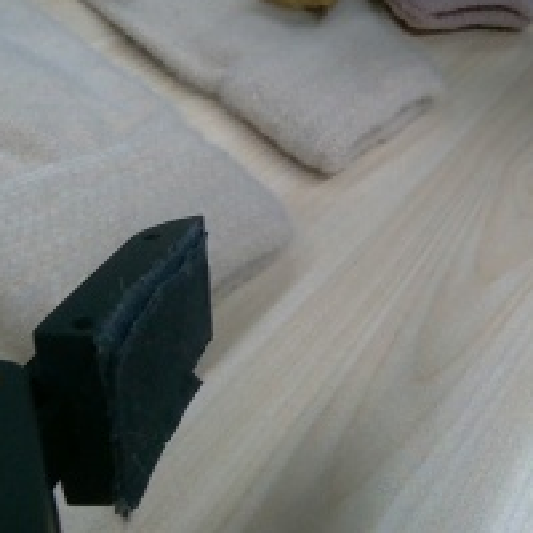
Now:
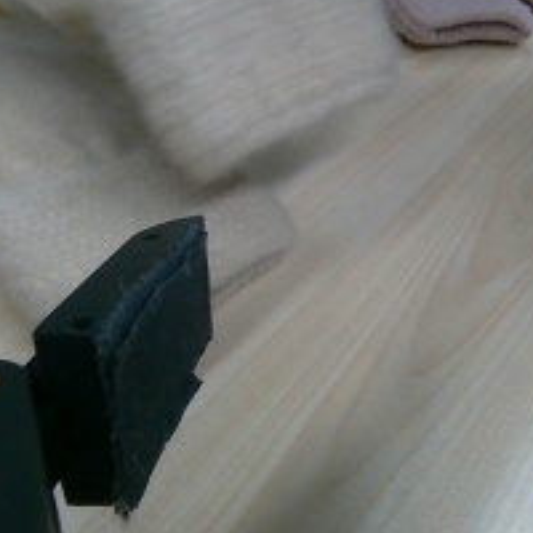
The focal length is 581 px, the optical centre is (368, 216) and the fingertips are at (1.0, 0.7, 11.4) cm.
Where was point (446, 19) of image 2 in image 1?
[447, 4]
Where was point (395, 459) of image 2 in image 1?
[400, 472]
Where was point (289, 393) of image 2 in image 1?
[288, 400]
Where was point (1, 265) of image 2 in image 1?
out of view
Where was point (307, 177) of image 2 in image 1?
[303, 170]
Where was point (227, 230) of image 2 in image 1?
[221, 228]
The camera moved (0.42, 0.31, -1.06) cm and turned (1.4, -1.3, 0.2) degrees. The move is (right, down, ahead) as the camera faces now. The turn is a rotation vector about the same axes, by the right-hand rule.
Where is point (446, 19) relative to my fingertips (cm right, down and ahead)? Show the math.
Match in image 1: (447, 4)
Lens distortion: small
Corrected for the turn = (447, 4) rotated by (-1.4, 1.3, -0.2) degrees = (459, 19)
Parallax in x = 459 − 446 = 13 px
Pixels from centre = 459 − 368 = 91 px
Depth = (focal length × move right − pixels from centre × move ahead) ÷ parallax = (581 × 0.42 − 91 × (-1.06)) ÷ 13 = (244.02 − (-96.46)) ÷ 13 = 340.48 ÷ 13 = 26.2 cm
Right of the camera = (x − centre x) × depth ÷ focal length = (446 − 368) × 26.2 ÷ 581 = 3.5 cm
Down from the camera = (y − centre y) × depth ÷ focal length = (19 − 216) × 26.2 ÷ 581 = -8.9 cm
Offset = (right, down, depth) − fingertips = (3.5, -8.9, 26.2) − (1.0, 0.7, 11.4) = (2.5, -9.6, 14.8) cm
Between the fingers? no
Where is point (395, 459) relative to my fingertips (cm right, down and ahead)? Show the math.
Match in image 1: (400, 472)
Lens distortion: small
Corrected for the turn = (400, 472) rotated by (-1.4, 1.3, -0.2) degrees = (415, 489)
Parallax in y = 489 − 459 = 30 px
Pixels from centre = 489 − 216 = 273 px
Depth = (focal length × move down − pixels from centre × move ahead) ÷ parallax = (581 × 0.31 − 273 × (-1.06)) ÷ 30 = (180.11 − (-289.38)) ÷ 30 = 469.49 ÷ 30 = 15.6 cm
Right of the camera = (x − centre x) × depth ÷ focal length = (395 − 368) × 15.6 ÷ 581 = 0.7 cm
Down from the camera = (y − centre y) × depth ÷ focal length = (459 − 216) × 15.6 ÷ 581 = 6.5 cm
Offset = (right, down, depth) − fingertips = (0.7, 6.5, 15.6) − (1.0, 0.7, 11.4) = (-0.3, 5.8, 4.2) cm
Between the fingers? no
